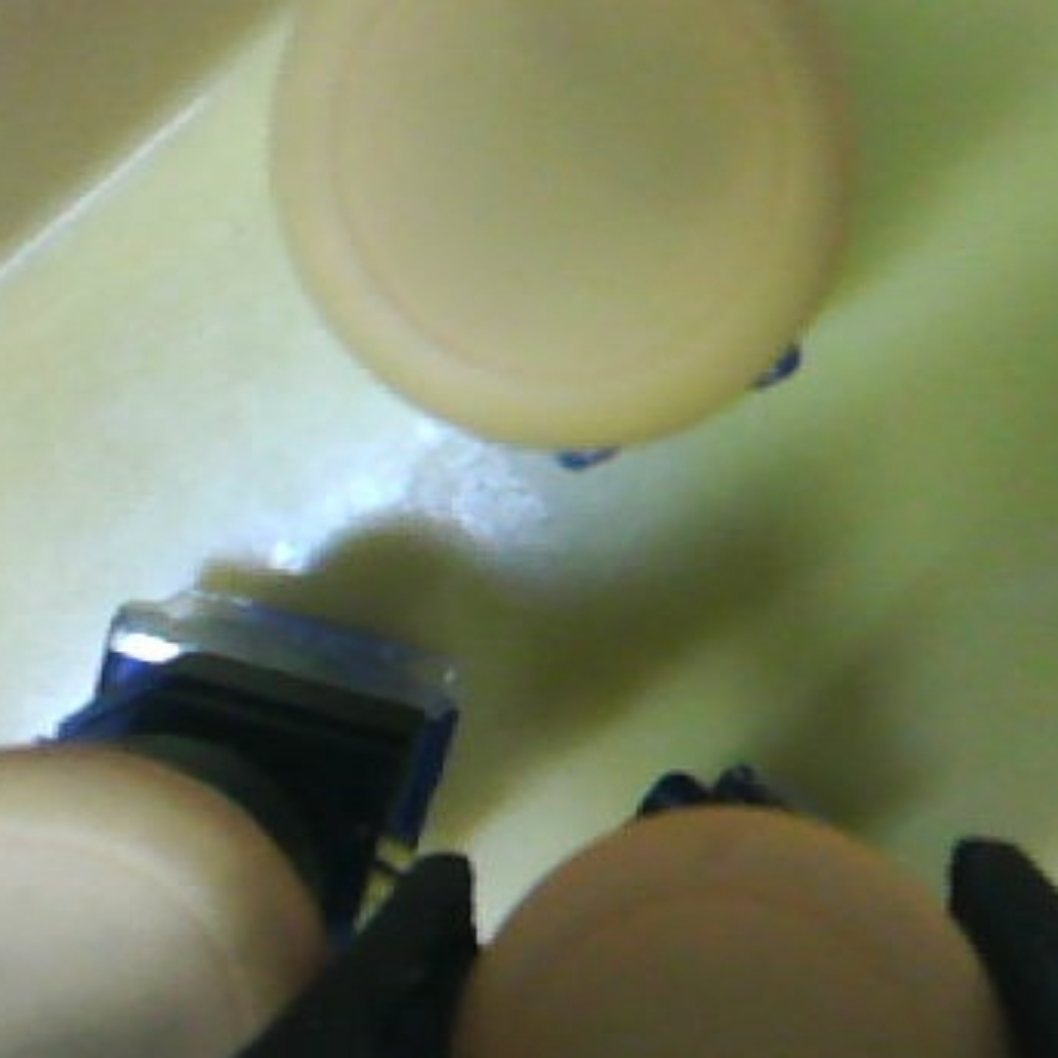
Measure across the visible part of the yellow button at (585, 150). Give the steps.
Real span: about 3.7 cm
Edge pixels: (275, 150), (850, 150)
Span in the image = 850 - 275 = 575 px
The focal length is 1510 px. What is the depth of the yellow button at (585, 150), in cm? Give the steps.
Distance = focal length * real span / span in the image = 1510 * 3.7 / 575 = 9.7 cm
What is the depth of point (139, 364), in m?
0.170
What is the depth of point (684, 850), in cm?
9.5
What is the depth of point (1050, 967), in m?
0.093
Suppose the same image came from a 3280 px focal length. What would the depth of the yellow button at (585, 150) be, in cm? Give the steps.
Distance = focal length * real span / span in the image = 3280 * 3.7 / 575 = 21.1 cm
